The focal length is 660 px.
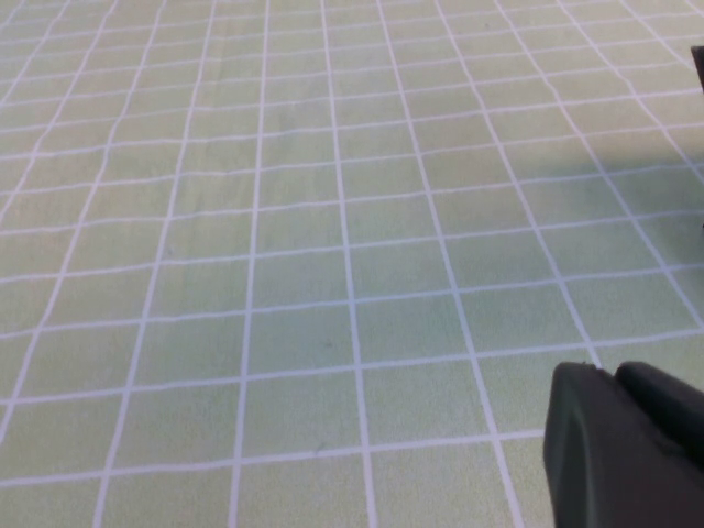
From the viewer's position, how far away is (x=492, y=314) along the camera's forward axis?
30.1cm

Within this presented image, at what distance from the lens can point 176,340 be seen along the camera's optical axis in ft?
1.00

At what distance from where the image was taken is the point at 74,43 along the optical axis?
582mm

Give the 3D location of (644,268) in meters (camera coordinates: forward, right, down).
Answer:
(0.316, 0.140, -0.002)

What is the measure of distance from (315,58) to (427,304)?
11.39 inches

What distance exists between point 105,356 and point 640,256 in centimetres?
25.5

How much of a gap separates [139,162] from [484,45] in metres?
0.28

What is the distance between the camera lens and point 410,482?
0.24 meters

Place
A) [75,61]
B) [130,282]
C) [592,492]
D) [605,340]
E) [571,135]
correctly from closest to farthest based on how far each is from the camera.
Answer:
1. [592,492]
2. [605,340]
3. [130,282]
4. [571,135]
5. [75,61]

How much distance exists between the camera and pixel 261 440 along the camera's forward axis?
0.26m

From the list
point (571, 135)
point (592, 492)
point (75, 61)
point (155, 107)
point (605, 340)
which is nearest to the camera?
point (592, 492)

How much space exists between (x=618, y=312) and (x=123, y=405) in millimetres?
217

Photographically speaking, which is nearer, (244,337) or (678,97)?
(244,337)

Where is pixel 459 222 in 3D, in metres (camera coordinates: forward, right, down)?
(0.353, 0.059, -0.027)

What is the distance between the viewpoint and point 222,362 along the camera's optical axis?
0.957ft

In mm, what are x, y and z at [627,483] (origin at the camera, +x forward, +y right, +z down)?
(71, 30, 22)

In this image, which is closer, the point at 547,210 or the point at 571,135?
the point at 547,210

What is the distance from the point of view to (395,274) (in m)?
0.33

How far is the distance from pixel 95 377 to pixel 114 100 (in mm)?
273

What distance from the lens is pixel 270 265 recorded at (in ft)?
1.11

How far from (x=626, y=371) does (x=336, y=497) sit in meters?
0.16

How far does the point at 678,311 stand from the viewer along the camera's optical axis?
29.3cm

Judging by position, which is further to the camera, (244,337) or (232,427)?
(244,337)
